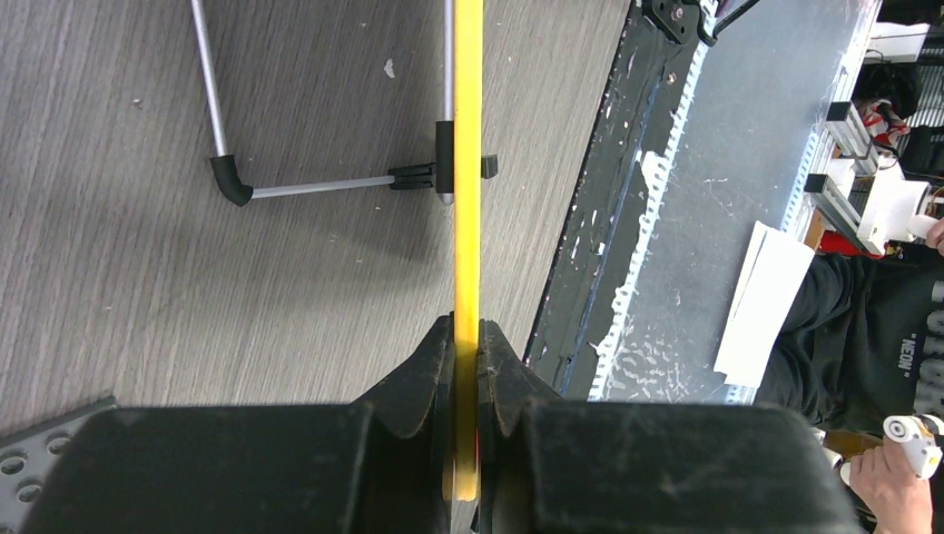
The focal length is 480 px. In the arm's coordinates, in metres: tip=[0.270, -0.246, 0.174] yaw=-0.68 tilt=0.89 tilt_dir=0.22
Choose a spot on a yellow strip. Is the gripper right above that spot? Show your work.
Yellow strip: at (470, 28)
Spot straight below the gripper: (297, 252)
Offset right in the picture: about -0.021 m, after correcting for the viewing angle (in raw pixels, the point is right of the landing spot)
Offset up in the picture: about 0.077 m
Picture right, in the arm's axes = (cos(yaw), sin(yaw)) = (cos(-0.68), sin(-0.68)) = (0.778, -0.629)
Picture up, in the arm's axes = (-sin(yaw), cos(yaw)) = (0.629, 0.778)
Move = offset right * picture right + offset up * picture up = -0.021 * (0.778, -0.629) + 0.077 * (0.629, 0.778) = (0.032, 0.073) m
Goal = tip + move = (0.270, -0.246) + (0.032, 0.073) = (0.302, -0.173) m
Distance to move = sqrt(0.032^2 + 0.073^2) = 0.080 m
Lined up (within 0.02 m)? 0.080 >= 0.02, so no
